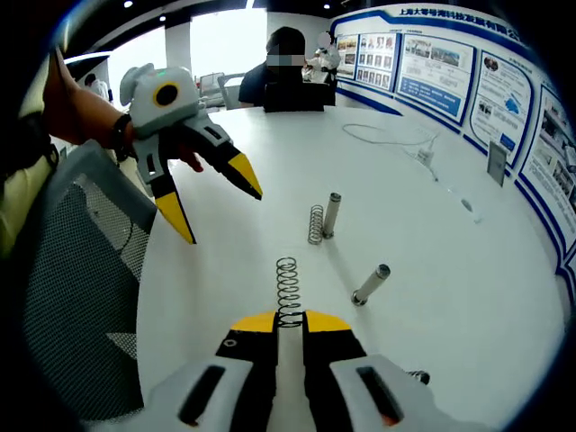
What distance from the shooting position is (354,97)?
300.1cm

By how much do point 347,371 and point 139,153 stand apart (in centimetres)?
22.6

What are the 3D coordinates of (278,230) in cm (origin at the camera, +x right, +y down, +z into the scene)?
(-1.5, 1.0, 22.2)

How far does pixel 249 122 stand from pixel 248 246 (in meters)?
0.454

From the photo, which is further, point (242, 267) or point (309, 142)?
point (309, 142)

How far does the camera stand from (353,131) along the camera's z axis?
48.7 cm

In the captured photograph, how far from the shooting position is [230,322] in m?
0.147

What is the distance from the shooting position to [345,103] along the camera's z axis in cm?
336.9

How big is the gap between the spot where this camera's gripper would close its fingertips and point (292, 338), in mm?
40

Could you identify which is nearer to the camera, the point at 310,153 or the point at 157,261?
the point at 157,261

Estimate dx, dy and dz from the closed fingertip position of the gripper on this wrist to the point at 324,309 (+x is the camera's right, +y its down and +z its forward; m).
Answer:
(0.026, 0.018, 0.034)

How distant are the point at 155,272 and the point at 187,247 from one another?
0.051 m

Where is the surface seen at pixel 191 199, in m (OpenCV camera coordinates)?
(-0.151, -0.035, 0.257)

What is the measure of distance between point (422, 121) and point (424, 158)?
223.7 cm

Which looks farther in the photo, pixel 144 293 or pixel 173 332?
pixel 144 293

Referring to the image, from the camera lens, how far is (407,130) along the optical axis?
60.2 centimetres

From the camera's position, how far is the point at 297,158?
344 mm

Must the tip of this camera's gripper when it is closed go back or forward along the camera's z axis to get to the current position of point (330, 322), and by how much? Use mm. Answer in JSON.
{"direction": "back", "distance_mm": 39}

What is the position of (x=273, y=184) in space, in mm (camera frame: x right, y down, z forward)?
(-28, -57, 285)

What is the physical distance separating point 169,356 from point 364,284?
0.189m

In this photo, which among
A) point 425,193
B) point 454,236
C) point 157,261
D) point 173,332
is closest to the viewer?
point 173,332

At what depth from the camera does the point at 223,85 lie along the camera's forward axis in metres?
0.939

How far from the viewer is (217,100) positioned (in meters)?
2.555

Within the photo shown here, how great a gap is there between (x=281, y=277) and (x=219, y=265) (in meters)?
0.067

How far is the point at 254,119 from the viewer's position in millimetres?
534

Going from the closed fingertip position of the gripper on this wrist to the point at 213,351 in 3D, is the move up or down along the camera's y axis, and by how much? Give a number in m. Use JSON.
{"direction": "down", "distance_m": 0.050}

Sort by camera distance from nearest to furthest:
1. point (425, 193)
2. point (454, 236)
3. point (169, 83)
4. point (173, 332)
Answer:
point (169, 83), point (173, 332), point (454, 236), point (425, 193)
